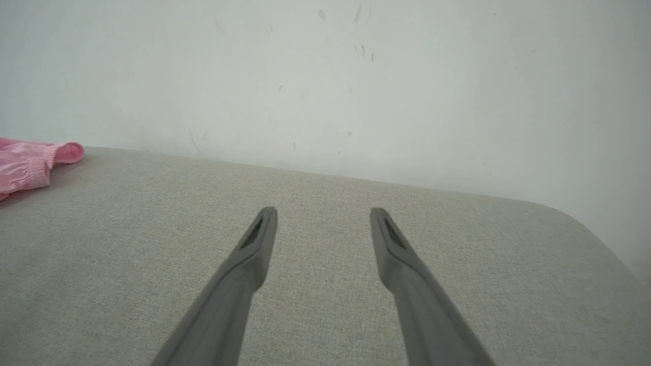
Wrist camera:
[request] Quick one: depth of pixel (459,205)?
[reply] 41.6cm
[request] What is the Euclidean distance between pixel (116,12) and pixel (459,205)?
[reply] 76.3cm
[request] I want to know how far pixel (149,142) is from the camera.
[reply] 68.3cm
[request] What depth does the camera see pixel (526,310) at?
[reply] 25.2cm
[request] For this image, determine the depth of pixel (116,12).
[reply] 49.3cm
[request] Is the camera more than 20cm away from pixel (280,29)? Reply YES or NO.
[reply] YES
